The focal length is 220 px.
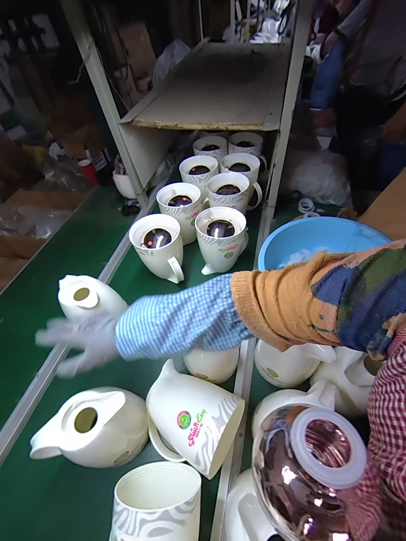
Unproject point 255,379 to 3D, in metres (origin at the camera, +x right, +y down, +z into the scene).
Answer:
(0.145, 0.300, 0.562)

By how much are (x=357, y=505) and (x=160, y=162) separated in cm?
127.9

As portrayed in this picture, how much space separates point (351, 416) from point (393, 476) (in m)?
0.31

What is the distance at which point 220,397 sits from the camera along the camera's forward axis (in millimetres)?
413

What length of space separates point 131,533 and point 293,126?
59.26 inches

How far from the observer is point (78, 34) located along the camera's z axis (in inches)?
25.98

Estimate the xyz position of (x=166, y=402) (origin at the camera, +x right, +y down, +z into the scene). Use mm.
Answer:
(-73, 270, 422)

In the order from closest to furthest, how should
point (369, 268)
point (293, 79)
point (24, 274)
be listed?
point (369, 268) < point (293, 79) < point (24, 274)

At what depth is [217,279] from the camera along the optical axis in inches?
13.51

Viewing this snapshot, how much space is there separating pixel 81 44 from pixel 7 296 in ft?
2.63

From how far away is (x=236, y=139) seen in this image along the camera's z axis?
1066 millimetres

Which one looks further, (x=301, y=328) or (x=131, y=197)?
(x=131, y=197)

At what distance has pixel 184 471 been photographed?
0.41m

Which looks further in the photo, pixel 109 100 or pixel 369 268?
pixel 109 100

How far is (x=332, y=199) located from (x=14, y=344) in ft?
4.39

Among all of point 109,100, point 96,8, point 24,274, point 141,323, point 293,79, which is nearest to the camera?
point 141,323

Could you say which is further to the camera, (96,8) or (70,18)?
(96,8)

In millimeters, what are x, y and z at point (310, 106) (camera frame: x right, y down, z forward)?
(613, -918, 1295)

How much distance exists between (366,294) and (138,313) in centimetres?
30.6

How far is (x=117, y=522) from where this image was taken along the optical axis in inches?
12.08

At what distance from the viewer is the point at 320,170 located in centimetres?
94.0

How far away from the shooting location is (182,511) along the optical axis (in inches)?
12.05

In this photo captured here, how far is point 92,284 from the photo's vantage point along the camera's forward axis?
1.898ft
